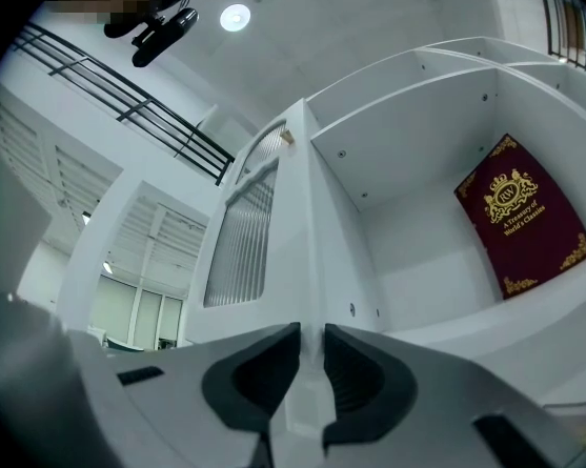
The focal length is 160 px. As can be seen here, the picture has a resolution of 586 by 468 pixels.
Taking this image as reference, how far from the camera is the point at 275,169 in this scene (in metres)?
0.289

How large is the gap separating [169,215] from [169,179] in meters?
0.666

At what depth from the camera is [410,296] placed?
25.0cm

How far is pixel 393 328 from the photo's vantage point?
0.242 m

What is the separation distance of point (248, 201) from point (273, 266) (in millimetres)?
198

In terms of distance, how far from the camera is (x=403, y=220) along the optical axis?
0.326 meters

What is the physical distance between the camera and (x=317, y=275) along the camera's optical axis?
0.129 metres

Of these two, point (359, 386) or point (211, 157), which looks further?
point (211, 157)

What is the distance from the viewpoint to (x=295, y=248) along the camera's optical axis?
0.489 feet

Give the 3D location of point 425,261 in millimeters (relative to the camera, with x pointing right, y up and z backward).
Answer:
(271, -53, -257)

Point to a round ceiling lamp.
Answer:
(234, 18)

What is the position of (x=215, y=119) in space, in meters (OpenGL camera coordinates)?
(-1.860, 2.674, -3.150)

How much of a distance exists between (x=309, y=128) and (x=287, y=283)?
0.314 meters

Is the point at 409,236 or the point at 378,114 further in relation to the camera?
the point at 409,236

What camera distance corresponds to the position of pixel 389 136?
239 millimetres

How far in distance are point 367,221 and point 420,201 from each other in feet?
0.470

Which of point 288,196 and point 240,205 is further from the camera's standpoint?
point 240,205

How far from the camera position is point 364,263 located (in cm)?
26.2
